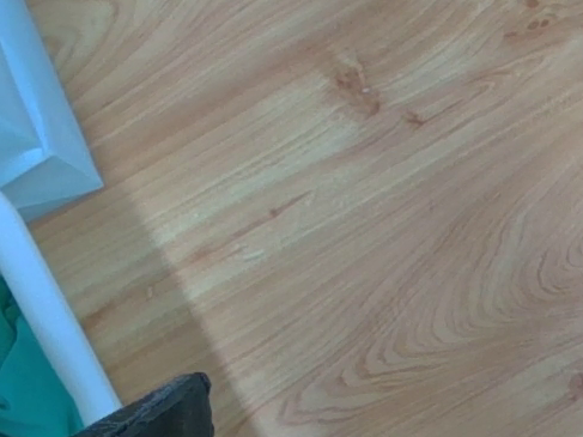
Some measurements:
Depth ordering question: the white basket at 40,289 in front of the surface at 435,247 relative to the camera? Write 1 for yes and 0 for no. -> 1
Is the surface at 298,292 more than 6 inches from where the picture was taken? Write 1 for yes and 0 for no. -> 1
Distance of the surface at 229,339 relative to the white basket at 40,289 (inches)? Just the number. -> 4.4
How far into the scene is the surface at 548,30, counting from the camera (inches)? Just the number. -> 14.1
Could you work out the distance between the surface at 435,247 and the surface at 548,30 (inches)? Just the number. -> 4.5
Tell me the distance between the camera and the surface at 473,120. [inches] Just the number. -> 14.0
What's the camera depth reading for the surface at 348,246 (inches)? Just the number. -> 13.9
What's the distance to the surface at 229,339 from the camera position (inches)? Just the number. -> 13.9
